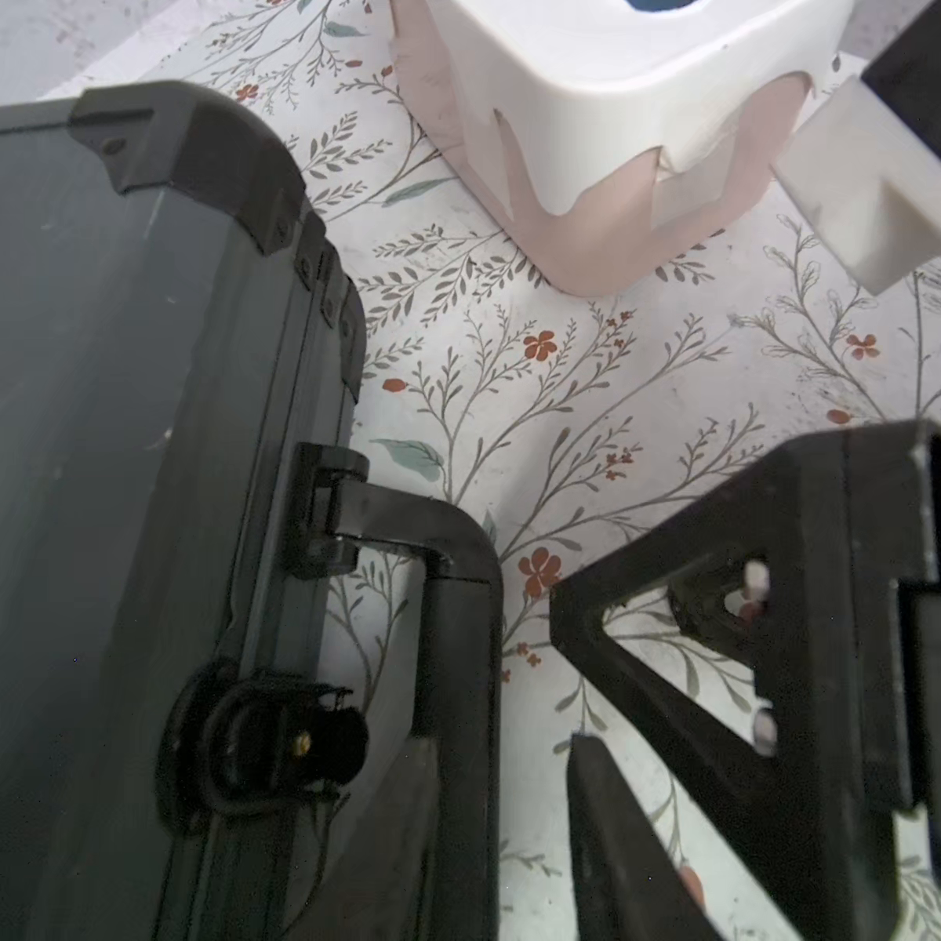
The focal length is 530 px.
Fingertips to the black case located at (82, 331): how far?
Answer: About 4.8in from the black case located at (82, 331).
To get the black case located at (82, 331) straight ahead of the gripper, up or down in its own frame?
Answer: Move the gripper up.
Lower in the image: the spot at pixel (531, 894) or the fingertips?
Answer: In the image, the spot at pixel (531, 894) appears lower than the fingertips.
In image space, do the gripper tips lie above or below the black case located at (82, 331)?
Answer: The gripper tips appear below the black case located at (82, 331) in the image.
